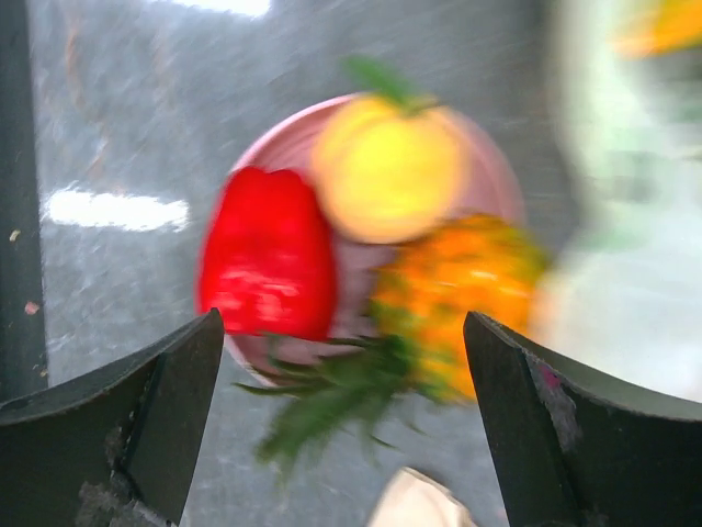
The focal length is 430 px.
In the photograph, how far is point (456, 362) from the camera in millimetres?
210

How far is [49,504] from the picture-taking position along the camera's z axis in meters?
0.065

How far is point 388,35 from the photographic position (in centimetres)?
25.7

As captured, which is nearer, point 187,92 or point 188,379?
point 188,379

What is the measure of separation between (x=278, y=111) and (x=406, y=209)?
0.345 ft

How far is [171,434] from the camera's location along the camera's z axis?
0.106m

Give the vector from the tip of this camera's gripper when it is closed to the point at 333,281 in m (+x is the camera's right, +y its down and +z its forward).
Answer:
(-0.006, -0.012, 0.075)

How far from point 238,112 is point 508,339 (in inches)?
7.98

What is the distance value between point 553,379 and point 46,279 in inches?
10.72

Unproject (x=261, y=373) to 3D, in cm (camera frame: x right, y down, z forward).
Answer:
(-5.3, 6.6, 26.1)

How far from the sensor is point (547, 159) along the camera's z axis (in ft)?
1.010

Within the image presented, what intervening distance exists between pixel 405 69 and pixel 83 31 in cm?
17.8

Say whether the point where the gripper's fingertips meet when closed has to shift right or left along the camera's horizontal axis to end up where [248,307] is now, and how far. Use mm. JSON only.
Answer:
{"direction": "left", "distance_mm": 45}

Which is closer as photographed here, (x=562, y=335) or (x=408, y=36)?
(x=562, y=335)

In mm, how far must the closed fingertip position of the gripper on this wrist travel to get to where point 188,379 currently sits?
54

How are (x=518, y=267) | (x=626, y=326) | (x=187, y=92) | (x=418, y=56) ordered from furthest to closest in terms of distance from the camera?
(x=418, y=56)
(x=187, y=92)
(x=518, y=267)
(x=626, y=326)

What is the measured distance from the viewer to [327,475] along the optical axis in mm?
341

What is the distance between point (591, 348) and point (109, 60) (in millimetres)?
280

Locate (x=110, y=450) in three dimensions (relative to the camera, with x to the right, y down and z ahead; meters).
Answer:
(-0.045, 0.035, 0.079)

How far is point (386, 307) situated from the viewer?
9.02 inches

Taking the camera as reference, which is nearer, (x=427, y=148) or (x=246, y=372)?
(x=427, y=148)

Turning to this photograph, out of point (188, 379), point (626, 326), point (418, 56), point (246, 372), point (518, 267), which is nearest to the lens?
point (188, 379)

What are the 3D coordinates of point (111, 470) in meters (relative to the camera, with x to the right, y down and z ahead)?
(-0.045, 0.039, 0.080)

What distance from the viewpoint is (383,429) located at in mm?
342

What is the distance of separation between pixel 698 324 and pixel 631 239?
0.043 metres

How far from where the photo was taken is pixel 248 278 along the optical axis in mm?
201

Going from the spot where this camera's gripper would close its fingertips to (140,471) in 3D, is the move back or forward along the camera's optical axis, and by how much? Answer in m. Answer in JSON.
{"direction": "back", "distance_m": 0.058}
